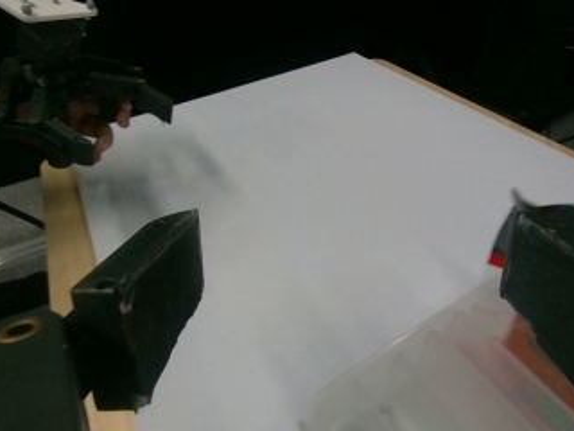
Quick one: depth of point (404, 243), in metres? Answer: ~0.356 metres.
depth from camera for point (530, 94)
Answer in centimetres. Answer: ~147.9 centimetres.
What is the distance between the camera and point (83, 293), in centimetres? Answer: ~6.4 centimetres.
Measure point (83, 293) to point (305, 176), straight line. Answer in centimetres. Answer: ~39.4 centimetres.
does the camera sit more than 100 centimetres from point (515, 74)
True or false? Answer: True.
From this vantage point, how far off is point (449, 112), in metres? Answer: ~0.525 metres.
